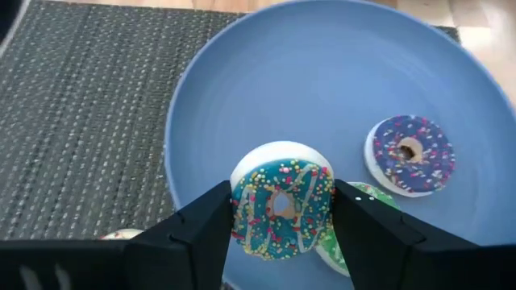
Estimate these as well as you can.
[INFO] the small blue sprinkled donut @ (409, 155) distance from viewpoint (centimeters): 14.2
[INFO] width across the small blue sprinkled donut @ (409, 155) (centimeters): 4.9
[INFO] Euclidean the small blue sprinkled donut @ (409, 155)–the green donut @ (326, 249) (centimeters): 6.9
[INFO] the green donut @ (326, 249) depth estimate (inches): 4.9
